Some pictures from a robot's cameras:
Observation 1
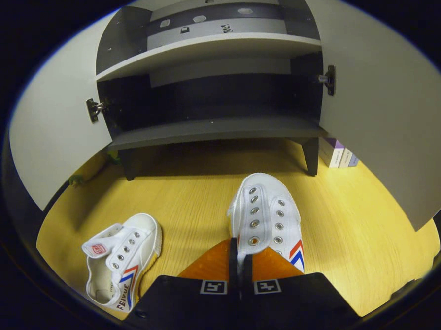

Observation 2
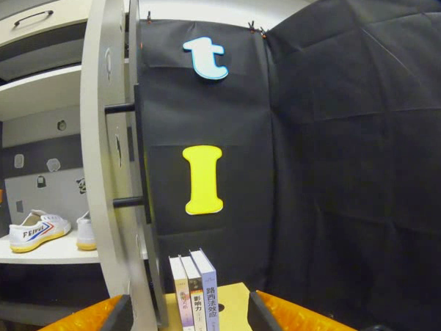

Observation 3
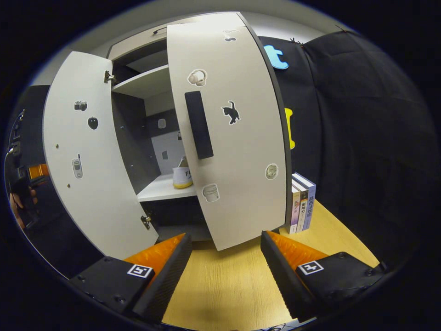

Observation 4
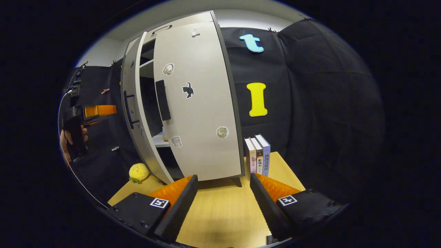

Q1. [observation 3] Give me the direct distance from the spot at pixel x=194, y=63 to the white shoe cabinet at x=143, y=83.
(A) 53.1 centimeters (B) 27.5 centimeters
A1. B

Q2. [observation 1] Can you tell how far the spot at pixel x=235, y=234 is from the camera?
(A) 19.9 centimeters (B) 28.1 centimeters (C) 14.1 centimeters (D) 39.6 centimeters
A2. C

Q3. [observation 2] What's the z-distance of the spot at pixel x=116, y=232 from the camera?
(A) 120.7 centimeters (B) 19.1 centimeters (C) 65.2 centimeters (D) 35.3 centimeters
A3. B

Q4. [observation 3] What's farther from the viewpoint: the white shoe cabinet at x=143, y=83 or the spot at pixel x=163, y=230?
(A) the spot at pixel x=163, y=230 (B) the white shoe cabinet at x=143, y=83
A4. A

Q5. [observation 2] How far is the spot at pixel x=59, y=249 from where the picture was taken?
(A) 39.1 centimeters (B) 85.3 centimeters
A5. A

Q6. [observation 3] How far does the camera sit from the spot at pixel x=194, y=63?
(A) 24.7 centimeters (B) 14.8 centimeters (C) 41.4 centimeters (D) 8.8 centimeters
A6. A

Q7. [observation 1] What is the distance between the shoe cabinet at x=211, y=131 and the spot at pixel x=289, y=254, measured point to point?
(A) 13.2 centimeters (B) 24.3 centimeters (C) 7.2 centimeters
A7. B

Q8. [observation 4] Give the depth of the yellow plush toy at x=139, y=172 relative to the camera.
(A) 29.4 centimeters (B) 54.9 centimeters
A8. B

